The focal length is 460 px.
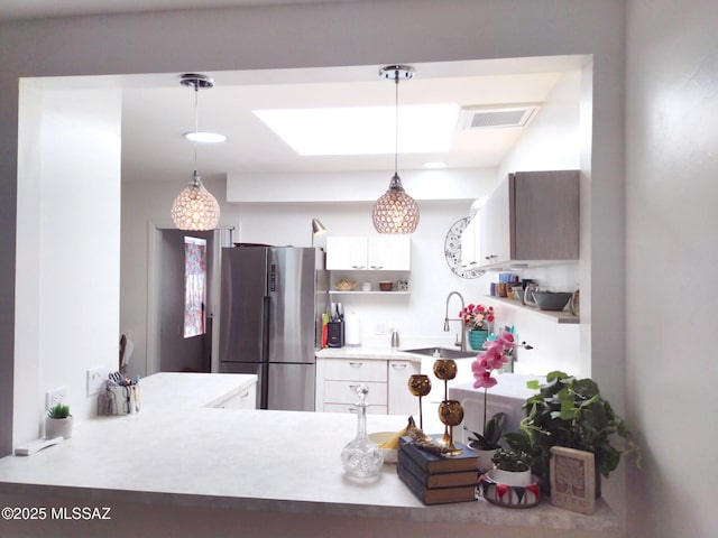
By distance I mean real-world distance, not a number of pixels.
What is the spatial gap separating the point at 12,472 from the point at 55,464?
0.12 m

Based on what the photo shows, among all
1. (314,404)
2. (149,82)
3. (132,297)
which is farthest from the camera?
(132,297)

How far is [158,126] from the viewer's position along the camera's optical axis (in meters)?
3.27

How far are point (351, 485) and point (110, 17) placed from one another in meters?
1.93

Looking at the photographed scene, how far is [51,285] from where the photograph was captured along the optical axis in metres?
1.89

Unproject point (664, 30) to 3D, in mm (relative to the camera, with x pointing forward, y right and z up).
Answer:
(1285, 845, 659)

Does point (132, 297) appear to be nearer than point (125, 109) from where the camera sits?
No

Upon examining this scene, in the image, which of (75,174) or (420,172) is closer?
(75,174)

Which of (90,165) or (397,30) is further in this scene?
(90,165)

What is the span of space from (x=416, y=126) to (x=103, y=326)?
2553mm

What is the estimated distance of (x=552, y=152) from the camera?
2482 mm

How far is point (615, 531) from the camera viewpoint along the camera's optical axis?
1.28 metres

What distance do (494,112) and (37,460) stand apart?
9.31ft

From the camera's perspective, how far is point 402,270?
4727mm

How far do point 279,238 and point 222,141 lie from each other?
1.55 meters

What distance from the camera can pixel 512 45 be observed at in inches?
63.6

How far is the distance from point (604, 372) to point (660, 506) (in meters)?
0.40

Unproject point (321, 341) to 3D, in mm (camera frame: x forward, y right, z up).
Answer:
(4551, -368, -708)

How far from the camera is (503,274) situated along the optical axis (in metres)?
3.69

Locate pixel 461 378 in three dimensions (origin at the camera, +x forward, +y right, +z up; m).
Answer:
(3.48, 0.77, -0.82)

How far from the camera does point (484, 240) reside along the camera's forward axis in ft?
8.85

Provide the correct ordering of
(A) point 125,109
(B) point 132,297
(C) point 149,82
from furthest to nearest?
(B) point 132,297
(A) point 125,109
(C) point 149,82

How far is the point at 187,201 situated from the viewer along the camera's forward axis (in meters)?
2.29
